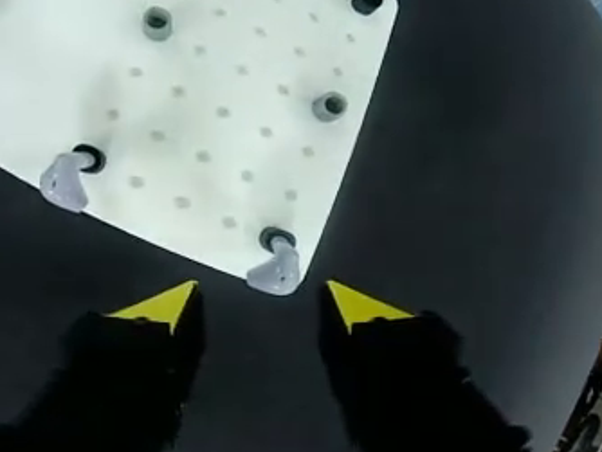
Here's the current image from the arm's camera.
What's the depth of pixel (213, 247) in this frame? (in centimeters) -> 15.1 centimeters
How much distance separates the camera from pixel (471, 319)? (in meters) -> 0.215 meters
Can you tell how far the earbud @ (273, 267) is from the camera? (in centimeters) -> 12.8 centimeters
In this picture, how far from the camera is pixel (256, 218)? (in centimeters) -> 15.6 centimeters
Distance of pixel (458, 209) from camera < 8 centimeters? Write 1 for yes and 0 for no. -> 0
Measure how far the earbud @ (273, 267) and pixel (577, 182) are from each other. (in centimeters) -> 27.0 centimeters
